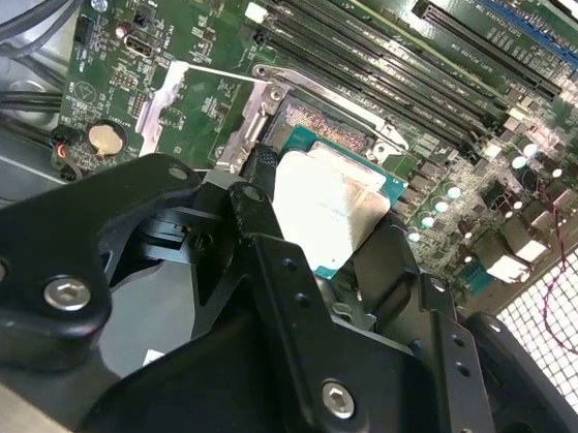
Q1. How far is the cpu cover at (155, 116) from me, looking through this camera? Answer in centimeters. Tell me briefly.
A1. In this image, the depth of the cpu cover at (155, 116) is roughly 19.5 cm.

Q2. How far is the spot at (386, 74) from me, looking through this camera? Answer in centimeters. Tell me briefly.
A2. In this image, the depth of the spot at (386, 74) is roughly 22.3 cm.

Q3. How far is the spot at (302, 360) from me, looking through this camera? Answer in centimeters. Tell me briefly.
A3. In this image, the depth of the spot at (302, 360) is roughly 6.4 cm.

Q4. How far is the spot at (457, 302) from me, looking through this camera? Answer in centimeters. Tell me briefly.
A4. In this image, the depth of the spot at (457, 302) is roughly 30.6 cm.

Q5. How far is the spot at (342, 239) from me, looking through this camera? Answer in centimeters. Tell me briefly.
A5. In this image, the depth of the spot at (342, 239) is roughly 15.2 cm.

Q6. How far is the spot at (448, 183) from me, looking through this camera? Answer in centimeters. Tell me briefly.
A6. In this image, the depth of the spot at (448, 183) is roughly 25.9 cm.

